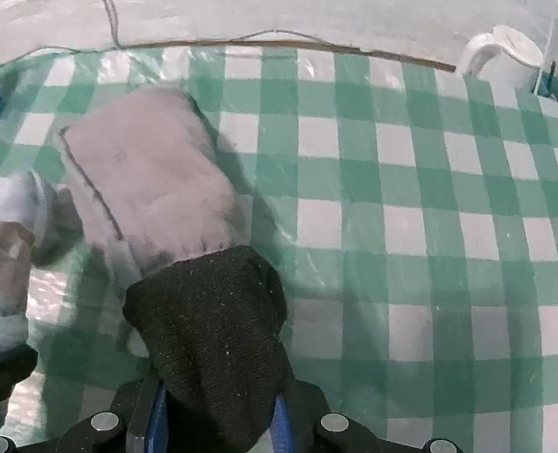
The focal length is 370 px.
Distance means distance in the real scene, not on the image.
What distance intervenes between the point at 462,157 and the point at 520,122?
0.09 meters

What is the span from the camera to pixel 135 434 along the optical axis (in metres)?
0.07

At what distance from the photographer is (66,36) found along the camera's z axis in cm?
79.6

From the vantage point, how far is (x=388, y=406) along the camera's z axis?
0.618 ft

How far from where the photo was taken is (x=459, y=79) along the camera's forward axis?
0.28 meters

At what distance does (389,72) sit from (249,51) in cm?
11.7

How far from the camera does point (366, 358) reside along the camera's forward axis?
0.20 meters

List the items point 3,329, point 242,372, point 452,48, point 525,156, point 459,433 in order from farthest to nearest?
point 452,48 > point 525,156 > point 459,433 > point 3,329 > point 242,372

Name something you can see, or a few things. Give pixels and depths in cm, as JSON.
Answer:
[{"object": "white kettle", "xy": [502, 55], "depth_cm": 54.6}, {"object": "black knitted sock", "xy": [217, 346], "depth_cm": 9.7}]

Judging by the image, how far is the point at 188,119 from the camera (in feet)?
0.77

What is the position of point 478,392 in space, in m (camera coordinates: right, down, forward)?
(0.131, 0.099, 0.190)

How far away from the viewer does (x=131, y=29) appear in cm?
79.8

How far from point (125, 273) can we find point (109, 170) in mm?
89

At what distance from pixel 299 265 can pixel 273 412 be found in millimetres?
138

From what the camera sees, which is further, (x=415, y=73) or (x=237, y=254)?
(x=415, y=73)

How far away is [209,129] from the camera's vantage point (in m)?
0.27

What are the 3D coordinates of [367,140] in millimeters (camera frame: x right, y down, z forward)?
(68, -65, 268)

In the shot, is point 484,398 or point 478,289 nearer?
point 484,398
